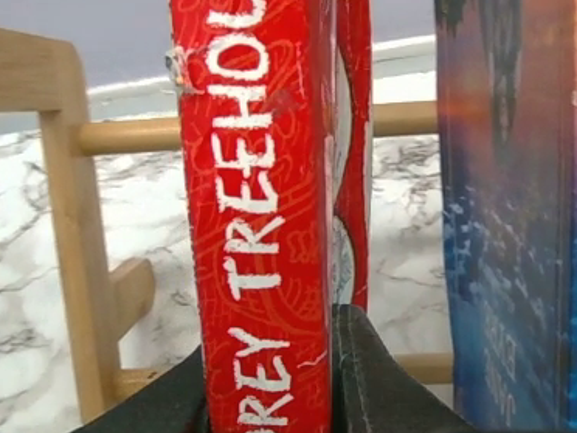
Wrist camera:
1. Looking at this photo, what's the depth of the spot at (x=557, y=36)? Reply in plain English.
Approximately 6.1 in.
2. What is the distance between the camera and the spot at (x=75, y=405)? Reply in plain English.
It's roughly 14.4 in from the lens.
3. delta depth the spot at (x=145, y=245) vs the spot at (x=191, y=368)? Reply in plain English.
by 12.5 in
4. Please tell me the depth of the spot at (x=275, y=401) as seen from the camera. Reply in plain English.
It's about 3.3 in away.
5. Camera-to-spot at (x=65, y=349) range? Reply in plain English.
That's 15.2 in.
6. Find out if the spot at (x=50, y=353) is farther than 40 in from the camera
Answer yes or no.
no
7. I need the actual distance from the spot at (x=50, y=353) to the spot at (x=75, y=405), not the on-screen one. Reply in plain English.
It's about 1.5 in.
